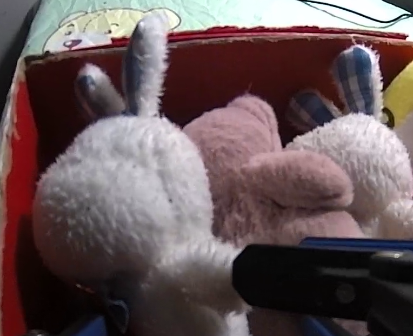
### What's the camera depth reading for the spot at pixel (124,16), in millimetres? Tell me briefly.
I'd say 454 mm.

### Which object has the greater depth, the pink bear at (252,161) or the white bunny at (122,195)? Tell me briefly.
The farther one is the pink bear.

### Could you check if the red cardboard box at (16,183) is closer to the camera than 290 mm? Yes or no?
yes

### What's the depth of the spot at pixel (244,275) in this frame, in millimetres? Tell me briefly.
About 106 mm from the camera.

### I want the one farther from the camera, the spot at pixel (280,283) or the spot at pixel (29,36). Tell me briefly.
It's the spot at pixel (29,36).

